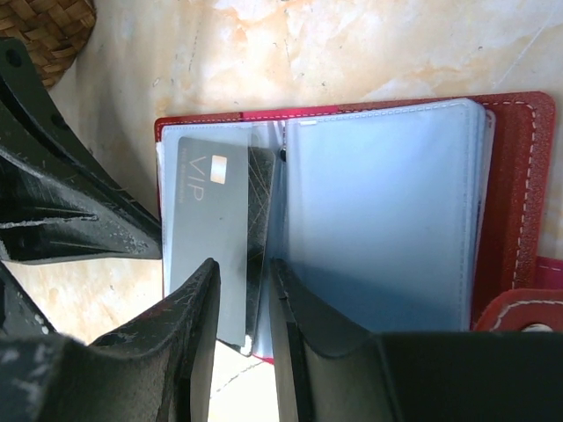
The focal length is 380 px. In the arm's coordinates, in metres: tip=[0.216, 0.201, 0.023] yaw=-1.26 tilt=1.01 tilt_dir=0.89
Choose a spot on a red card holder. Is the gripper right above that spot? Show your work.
Red card holder: at (554, 294)
Where the gripper would land: (248, 265)
Gap right in the image ~ 0.096 m
Gap up in the image ~ 0.007 m (measured parallel to the ground, though from here the point appears below the landing spot)
Image right, in the arm's axes = (cos(yaw), sin(yaw)) = (cos(-1.26), sin(-1.26)) = (0.306, -0.952)
Image up, in the arm's axes = (-sin(yaw), cos(yaw)) = (0.952, 0.306)
Move = gap right * image right + gap up * image up = 0.096 * (0.306, -0.952) + 0.007 * (0.952, 0.306) = (0.036, -0.089) m
Goal = tip + move = (0.216, 0.201) + (0.036, -0.089) = (0.252, 0.112) m
Distance to move = sqrt(0.036**2 + (-0.089)**2) = 0.096 m
Lined up (within 0.02 m)? 0.096 >= 0.02, so no
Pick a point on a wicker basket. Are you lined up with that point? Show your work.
Wicker basket: at (51, 24)
Where the gripper would land: (248, 265)
Gap right in the image ~ -0.135 m
Gap up in the image ~ 0.122 m
Image right, in the arm's axes = (cos(yaw), sin(yaw)) = (cos(-1.26), sin(-1.26)) = (0.306, -0.952)
Image up, in the arm's axes = (-sin(yaw), cos(yaw)) = (0.952, 0.306)
Move = gap right * image right + gap up * image up = -0.135 * (0.306, -0.952) + 0.122 * (0.952, 0.306) = (0.075, 0.166) m
Goal = tip + move = (0.216, 0.201) + (0.075, 0.166) = (0.291, 0.367) m
Distance to move = sqrt(0.075**2 + 0.166**2) = 0.182 m
Lined up (within 0.02 m)? 0.182 >= 0.02, so no
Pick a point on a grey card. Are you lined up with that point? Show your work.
Grey card: at (209, 219)
Where the gripper would land: (248, 265)
Gap right in the image ~ -0.021 m
Gap up in the image ~ 0.017 m
Image right, in the arm's axes = (cos(yaw), sin(yaw)) = (cos(-1.26), sin(-1.26)) = (0.306, -0.952)
Image up, in the arm's axes = (-sin(yaw), cos(yaw)) = (0.952, 0.306)
Move = gap right * image right + gap up * image up = -0.021 * (0.306, -0.952) + 0.017 * (0.952, 0.306) = (0.010, 0.025) m
Goal = tip + move = (0.216, 0.201) + (0.010, 0.025) = (0.226, 0.226) m
Distance to move = sqrt(0.010**2 + 0.025**2) = 0.027 m
Lined up (within 0.02 m)? 0.027 >= 0.02, so no
